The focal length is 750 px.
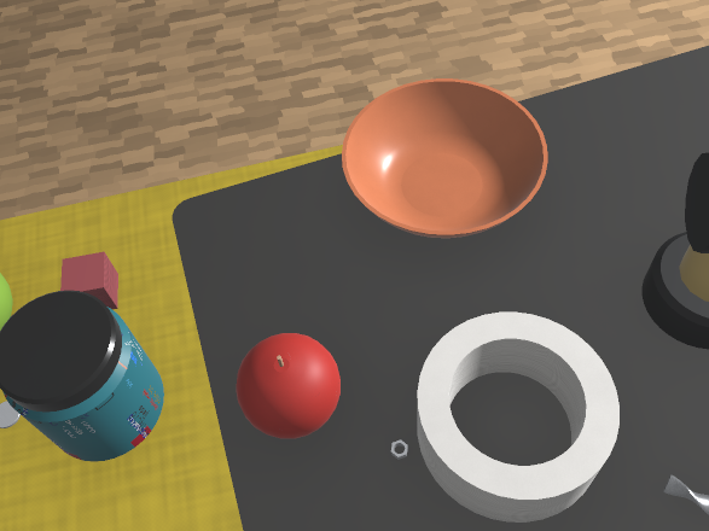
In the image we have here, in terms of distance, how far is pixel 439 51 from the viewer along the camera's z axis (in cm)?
163.9

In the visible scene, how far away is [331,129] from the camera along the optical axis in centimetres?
153.8

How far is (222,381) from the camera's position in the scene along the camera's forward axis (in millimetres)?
501

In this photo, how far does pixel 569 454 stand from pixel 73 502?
0.976 feet

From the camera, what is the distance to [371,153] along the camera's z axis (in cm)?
57.2

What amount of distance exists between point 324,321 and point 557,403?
0.528ft

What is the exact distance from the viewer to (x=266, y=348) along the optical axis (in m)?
0.450

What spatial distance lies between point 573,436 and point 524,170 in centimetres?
19.3

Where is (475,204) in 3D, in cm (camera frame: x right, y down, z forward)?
(8.9, -4.5, 55.9)

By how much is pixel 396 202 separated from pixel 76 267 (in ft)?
0.770

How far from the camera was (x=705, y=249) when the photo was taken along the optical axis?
0.413m

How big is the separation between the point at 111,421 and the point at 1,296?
0.451 feet

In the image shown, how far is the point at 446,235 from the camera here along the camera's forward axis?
1.655 feet

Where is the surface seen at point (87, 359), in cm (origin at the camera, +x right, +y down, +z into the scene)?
(-14.6, 5.1, 41.0)

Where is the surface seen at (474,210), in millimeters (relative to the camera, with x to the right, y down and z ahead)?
(88, -41, 556)

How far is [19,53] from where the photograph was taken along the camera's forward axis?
5.680 feet

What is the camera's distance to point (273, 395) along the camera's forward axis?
0.434 metres

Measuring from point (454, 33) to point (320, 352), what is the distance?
4.471 ft
